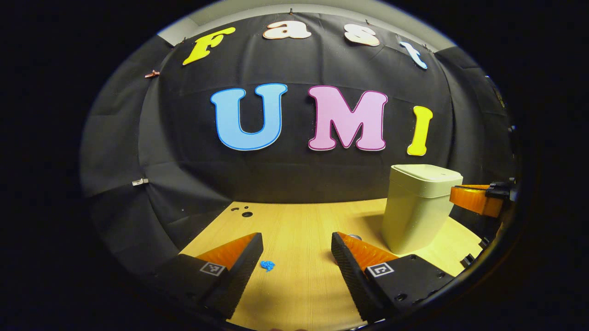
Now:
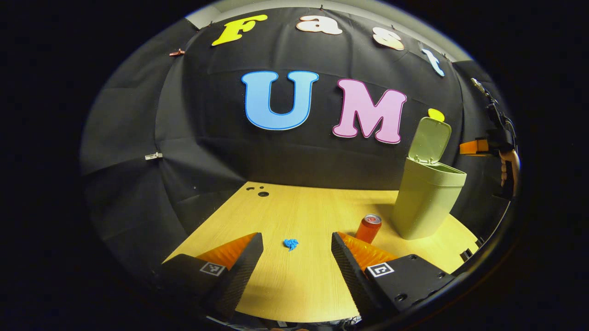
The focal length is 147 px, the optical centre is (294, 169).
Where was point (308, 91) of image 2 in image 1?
[278, 105]
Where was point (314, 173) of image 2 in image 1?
[295, 190]
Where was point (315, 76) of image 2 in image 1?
[284, 88]
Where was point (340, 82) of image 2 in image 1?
[311, 91]
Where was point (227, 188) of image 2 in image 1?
[214, 208]
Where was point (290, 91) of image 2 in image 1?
[259, 107]
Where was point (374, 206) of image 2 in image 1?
[362, 219]
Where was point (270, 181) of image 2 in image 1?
[254, 200]
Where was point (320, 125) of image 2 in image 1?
[298, 137]
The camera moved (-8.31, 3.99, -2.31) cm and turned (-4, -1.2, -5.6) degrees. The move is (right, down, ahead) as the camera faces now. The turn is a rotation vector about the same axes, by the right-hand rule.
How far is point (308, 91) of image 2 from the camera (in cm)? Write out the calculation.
In image 1: (278, 105)
Lens distortion: too large to triangulate
Estimated depth ≈ 54.3 cm
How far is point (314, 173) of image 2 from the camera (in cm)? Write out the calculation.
In image 1: (295, 190)
Lens distortion: small
Without the rotation = (295, 190) rotated by (4, 1.2, 5.6) degrees = (297, 180)
Parallax in x = 297 − 314 = -17 px
Pixels from centre = 297 − 294 = 3 px
Depth = (focal length × move right − pixels from centre × move ahead) ÷ parallax = (147 × (-8.31) − 3 × (-2.31)) ÷ (-17) = (-1221.57 − (-6.93)) ÷ (-17) = -1214.64 ÷ (-17) = 71.4 cm
